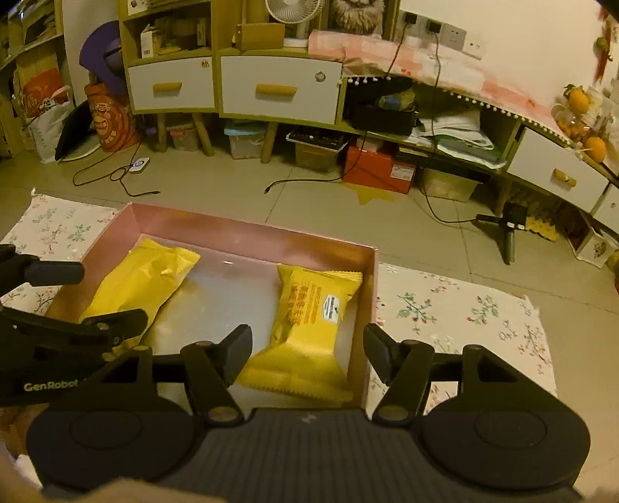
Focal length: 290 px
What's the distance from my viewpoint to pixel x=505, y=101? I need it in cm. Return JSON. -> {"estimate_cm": 58.2}
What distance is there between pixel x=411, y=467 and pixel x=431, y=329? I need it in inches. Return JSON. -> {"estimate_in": 8.7}
